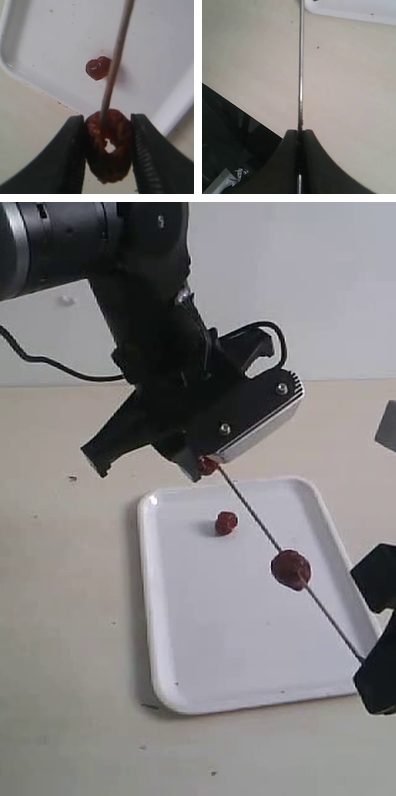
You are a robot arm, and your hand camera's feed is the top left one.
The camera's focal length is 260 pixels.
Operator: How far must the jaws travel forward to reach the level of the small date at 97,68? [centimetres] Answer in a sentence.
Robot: The fingertips would draw even with the small date at 97,68 after a forward move of 11.0 cm.
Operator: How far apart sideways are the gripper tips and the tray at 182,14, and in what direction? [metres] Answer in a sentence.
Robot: The left/right displacement of the tray at 182,14 relative to the tool tip is 0.061 m to the right.
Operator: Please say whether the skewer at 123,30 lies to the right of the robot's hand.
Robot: yes
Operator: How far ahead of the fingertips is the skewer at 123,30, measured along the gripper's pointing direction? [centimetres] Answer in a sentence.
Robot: Depth-wise, along the approach, the skewer at 123,30 lies in front of the fingers by 11.5 cm.
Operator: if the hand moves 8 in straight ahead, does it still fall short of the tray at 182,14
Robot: no
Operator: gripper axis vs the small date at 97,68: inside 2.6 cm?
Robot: yes
